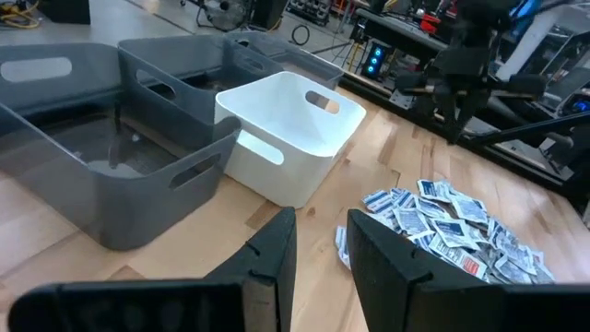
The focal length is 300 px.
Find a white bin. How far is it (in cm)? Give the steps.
Location: (277, 162)
Edge pixels: (218, 95), (333, 163)
Size in the image = sqrt((333 - 218)^2 + (163 - 95)^2) = 134 px
True size ≈ 14.1 cm
Depth = focal length * true size / size in the image = 300 * 14.1 / 134 = 31.6 cm
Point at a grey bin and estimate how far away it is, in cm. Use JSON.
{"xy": [120, 160], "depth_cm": 33.9}
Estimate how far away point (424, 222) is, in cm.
37.3
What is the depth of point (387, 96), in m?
0.722
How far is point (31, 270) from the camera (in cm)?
21.4
